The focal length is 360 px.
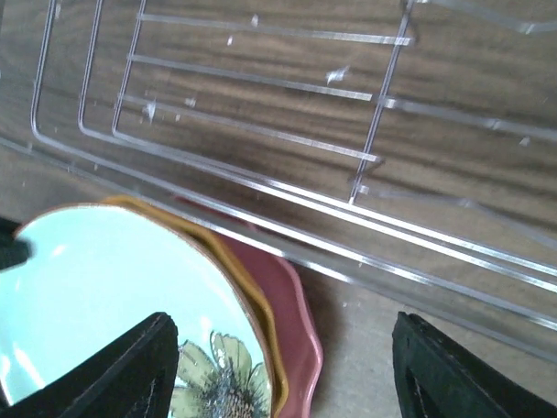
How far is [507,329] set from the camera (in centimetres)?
18.4

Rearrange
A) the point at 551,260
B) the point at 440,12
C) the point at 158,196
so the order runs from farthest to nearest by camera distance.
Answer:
the point at 158,196
the point at 440,12
the point at 551,260

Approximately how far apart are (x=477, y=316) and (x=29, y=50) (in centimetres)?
45.6

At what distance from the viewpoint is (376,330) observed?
0.21 m

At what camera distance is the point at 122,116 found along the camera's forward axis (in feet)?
1.00

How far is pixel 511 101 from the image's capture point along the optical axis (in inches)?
7.15

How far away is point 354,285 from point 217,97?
163 millimetres

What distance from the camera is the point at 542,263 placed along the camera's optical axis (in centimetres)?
17.6

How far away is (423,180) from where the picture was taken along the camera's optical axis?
201mm

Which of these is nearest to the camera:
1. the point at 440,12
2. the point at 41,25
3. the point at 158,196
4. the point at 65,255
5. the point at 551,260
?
the point at 551,260

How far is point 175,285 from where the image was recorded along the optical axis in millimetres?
212

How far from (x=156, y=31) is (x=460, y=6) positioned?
22.3cm

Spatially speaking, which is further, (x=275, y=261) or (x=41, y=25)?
(x=41, y=25)

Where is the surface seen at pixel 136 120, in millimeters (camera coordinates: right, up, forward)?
(-119, 74, 298)

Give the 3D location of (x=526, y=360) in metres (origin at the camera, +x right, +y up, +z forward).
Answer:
(0.127, -0.077, 0.181)

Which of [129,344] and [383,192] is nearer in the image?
[129,344]

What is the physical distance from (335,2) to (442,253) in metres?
0.17

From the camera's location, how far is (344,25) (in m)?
0.22

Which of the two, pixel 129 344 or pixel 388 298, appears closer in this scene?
pixel 129 344

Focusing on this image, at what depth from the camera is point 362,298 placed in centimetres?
21.7

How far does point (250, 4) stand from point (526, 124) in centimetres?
19.0

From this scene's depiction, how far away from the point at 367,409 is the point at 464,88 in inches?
7.66

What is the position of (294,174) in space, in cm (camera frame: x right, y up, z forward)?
(1.1, 2.3, 23.6)
